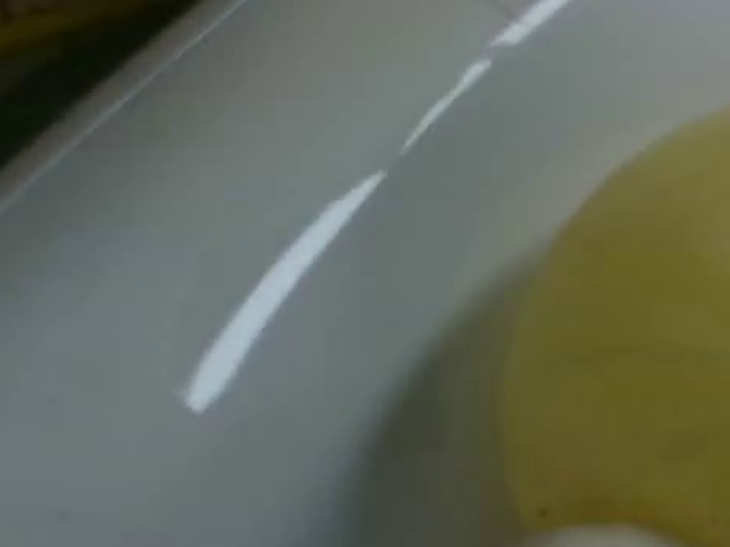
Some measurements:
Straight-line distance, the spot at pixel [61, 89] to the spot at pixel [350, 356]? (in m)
0.035 metres

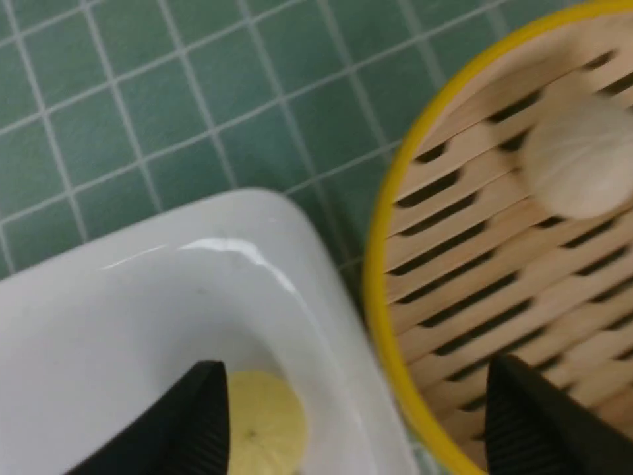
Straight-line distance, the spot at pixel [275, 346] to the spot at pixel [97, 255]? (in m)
0.098 metres

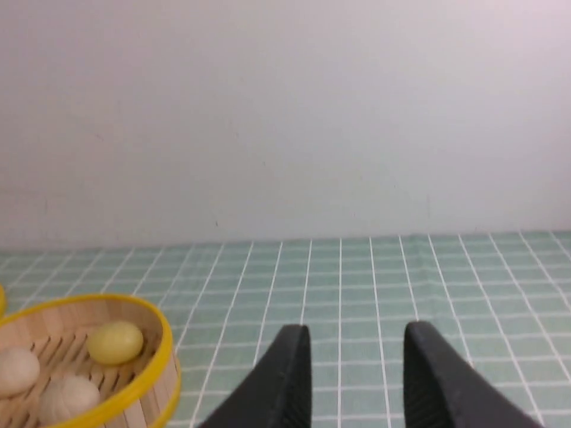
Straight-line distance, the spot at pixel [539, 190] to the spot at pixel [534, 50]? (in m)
0.212 metres

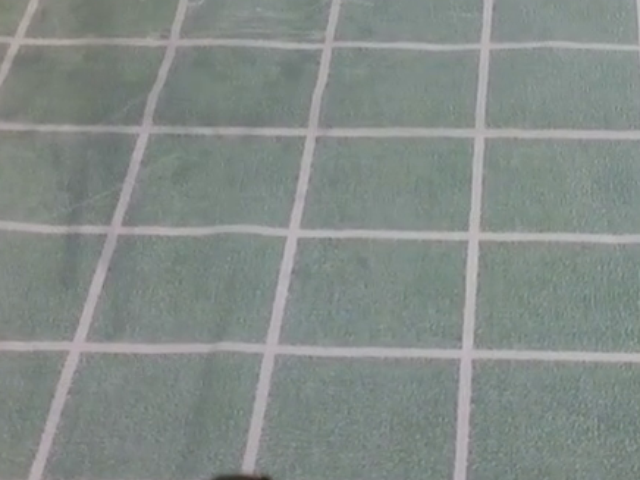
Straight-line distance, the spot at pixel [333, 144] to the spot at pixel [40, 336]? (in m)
0.095 metres

